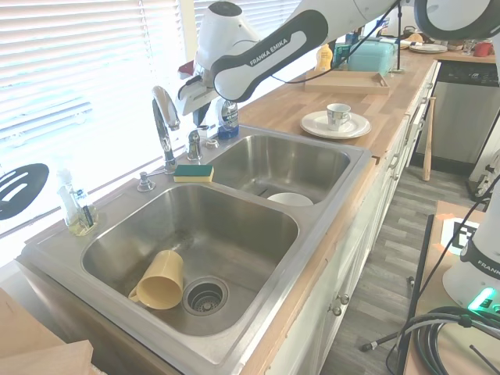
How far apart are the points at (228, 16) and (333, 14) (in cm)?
22.1
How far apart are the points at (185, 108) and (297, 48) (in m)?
0.324
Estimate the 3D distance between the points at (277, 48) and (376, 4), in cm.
17.0
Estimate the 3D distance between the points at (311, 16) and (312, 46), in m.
0.047
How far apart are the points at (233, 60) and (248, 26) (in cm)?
11.6
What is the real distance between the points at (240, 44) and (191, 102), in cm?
18.9
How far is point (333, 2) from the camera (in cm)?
51.1
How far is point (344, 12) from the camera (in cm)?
51.7
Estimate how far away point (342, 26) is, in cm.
53.5
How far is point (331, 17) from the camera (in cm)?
52.1
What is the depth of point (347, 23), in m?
0.530
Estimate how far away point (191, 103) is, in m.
0.764
